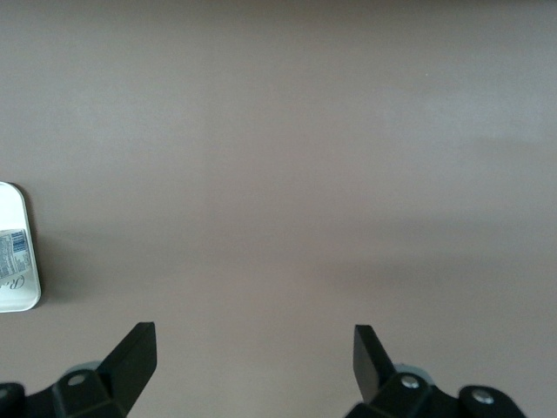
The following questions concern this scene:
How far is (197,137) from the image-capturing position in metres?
0.540

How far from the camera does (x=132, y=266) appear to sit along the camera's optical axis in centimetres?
57.1

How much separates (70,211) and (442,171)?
620 mm

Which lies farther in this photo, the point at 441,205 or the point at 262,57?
the point at 441,205

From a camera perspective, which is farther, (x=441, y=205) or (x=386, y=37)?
(x=441, y=205)

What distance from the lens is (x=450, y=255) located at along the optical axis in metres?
0.579

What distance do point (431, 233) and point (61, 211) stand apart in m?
0.622

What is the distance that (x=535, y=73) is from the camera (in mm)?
535

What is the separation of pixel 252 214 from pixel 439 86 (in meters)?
0.364

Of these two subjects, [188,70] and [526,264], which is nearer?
[188,70]

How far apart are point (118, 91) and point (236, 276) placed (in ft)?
1.157

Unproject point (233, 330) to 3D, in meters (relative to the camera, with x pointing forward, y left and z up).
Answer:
(0.593, 0.083, -0.212)

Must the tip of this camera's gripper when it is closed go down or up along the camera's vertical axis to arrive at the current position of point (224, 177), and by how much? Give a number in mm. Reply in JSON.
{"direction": "up", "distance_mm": 114}

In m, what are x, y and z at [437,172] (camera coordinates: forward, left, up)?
(0.556, -0.260, 0.062)

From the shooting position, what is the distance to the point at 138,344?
0.430 feet

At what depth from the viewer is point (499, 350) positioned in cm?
60.8

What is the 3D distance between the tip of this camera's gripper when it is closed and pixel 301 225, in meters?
0.406

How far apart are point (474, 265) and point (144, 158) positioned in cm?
58.9

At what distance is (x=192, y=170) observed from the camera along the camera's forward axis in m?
0.548

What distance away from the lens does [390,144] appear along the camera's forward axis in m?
0.548

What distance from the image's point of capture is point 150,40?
0.516 metres

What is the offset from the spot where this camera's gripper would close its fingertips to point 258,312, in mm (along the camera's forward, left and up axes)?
(425, 27, -118)

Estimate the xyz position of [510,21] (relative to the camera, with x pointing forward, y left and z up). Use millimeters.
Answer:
(522, -359, 295)

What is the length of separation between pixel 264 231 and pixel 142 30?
367mm

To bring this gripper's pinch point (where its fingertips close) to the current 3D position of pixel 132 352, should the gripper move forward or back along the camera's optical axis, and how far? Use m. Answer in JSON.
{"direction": "back", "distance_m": 0.038}
